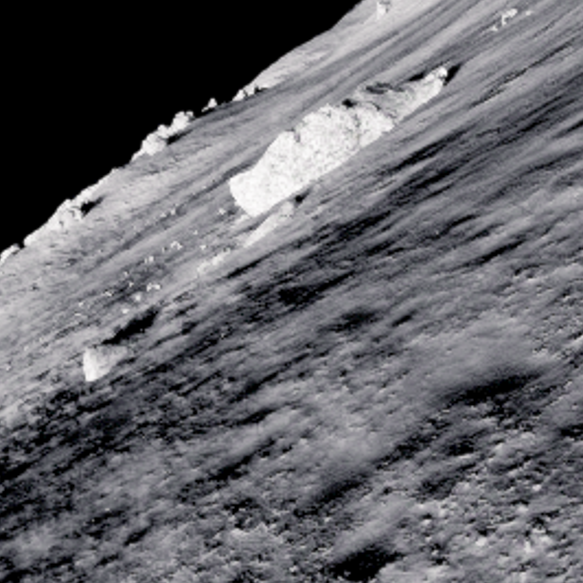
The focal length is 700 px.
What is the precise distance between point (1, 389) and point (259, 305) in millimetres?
21455

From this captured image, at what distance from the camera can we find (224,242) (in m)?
27.2

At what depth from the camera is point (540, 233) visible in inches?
344

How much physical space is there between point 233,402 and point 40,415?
469 inches

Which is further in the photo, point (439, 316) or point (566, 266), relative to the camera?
point (439, 316)

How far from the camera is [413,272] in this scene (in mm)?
10556

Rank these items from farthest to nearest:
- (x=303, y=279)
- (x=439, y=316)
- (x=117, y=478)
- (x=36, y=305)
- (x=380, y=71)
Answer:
1. (x=36, y=305)
2. (x=380, y=71)
3. (x=303, y=279)
4. (x=117, y=478)
5. (x=439, y=316)

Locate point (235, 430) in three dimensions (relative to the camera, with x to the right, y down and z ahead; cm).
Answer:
(-71, 179, 963)

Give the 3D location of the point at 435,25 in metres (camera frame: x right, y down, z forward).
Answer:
(11.92, -22.13, 55.31)

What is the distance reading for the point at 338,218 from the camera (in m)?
18.0

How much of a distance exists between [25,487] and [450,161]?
1095 centimetres

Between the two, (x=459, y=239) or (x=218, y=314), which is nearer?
(x=459, y=239)

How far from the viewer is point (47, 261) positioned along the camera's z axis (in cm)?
7938

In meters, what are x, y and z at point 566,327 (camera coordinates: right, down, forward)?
(2.60, 0.32, 6.49)

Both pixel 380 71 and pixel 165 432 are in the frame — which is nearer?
pixel 165 432

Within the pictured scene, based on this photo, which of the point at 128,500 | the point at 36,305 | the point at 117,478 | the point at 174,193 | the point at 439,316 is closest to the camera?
the point at 439,316

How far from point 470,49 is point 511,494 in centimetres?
3117

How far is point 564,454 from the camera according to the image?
5.05 metres

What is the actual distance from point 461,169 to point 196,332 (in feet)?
23.5

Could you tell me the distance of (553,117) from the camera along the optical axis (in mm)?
13025

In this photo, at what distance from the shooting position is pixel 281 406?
933cm

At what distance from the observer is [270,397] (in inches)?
388

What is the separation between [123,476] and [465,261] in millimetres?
5899
